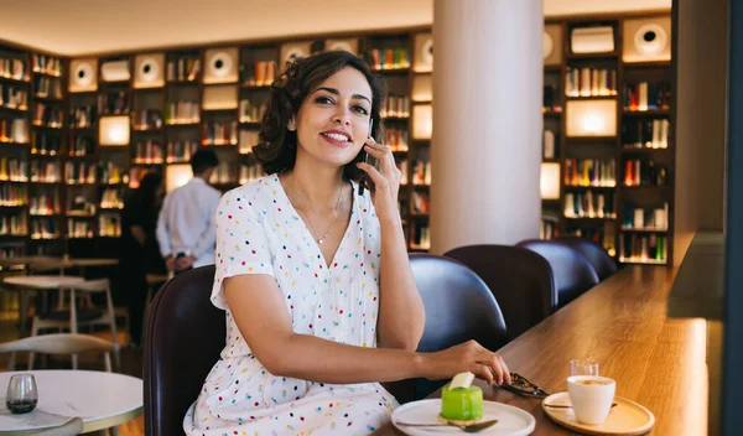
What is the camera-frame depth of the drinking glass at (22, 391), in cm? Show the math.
Opposite edges: (21, 373), (21, 414)
Actual span parallel to the image plane ~ 10.0 cm
Span in the image = 414 - 373 = 41 px
Focal length ~ 750 px
Distance = focal length * actual span / span in the image = 750 * 10.0 / 41 = 182.9 cm
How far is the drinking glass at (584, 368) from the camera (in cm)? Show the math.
Opposite edges: (569, 367), (599, 367)
Actual span parallel to the image plane ~ 5.0 cm
Span in the image = 599 - 569 = 30 px
Distance = focal length * actual span / span in the image = 750 * 5.0 / 30 = 125.0 cm
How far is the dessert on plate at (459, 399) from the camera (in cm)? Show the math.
Opposite edges: (462, 372), (462, 422)
Actual span parallel to the image plane ~ 7.2 cm
Span in the image = 422 - 372 = 50 px
Distance = focal length * actual span / span in the image = 750 * 7.2 / 50 = 108.0 cm
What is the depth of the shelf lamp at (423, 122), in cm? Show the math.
Opposite edges: (422, 104), (422, 139)
Actual span parallel to the image plane ~ 38.5 cm
Span in the image = 139 - 104 = 35 px
Distance = focal length * actual span / span in the image = 750 * 38.5 / 35 = 825.0 cm
